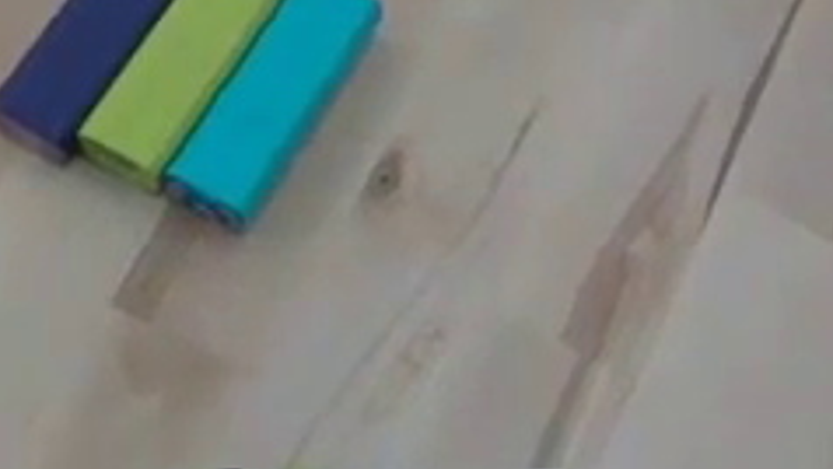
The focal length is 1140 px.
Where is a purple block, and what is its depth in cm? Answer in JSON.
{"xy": [99, 29], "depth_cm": 30.6}
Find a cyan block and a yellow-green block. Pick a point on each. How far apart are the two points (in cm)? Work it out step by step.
Cyan block: pixel (292, 71), depth: about 30.4 cm
Yellow-green block: pixel (138, 127), depth: about 29.7 cm
Offset in the image plane: about 4.4 cm
Depth offset = 30.4 - 29.7 = 0.7 cm
Distance = sqrt(offset in the image plane^2 + depth offset^2) = sqrt(4.4^2 + 0.7^2) = 4.5 cm
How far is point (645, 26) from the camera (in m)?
0.330
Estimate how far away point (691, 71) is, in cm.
32.6
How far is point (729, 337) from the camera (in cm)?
30.2
